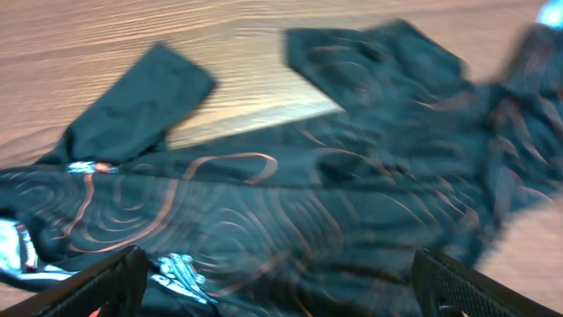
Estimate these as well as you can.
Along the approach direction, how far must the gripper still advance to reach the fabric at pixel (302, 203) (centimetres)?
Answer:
16.4 centimetres
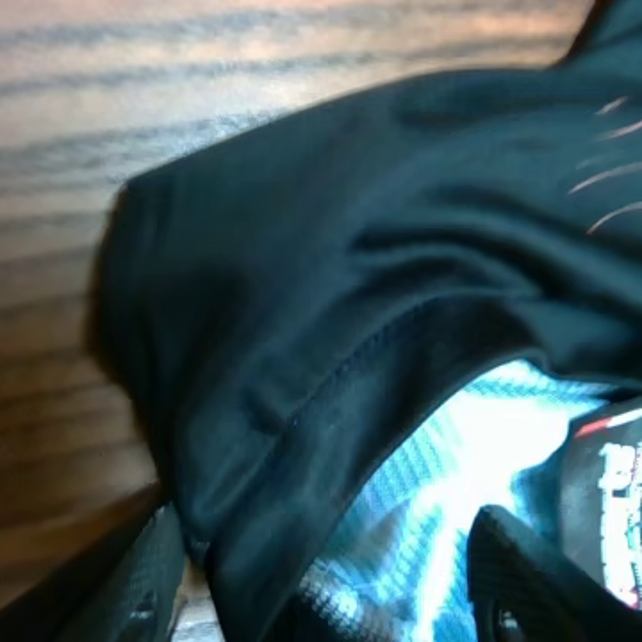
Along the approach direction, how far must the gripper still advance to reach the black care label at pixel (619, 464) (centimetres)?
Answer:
1.7 centimetres
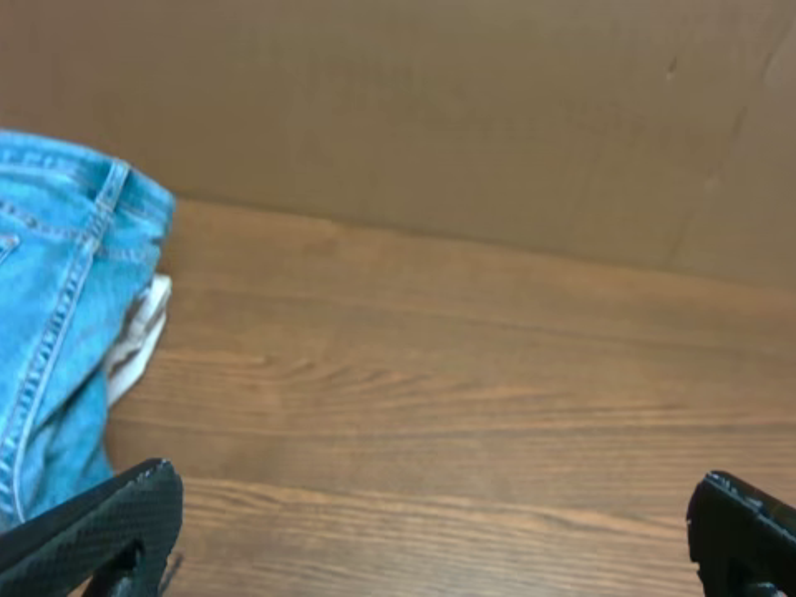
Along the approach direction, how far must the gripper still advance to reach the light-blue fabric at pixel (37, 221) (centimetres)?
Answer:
28.1 centimetres
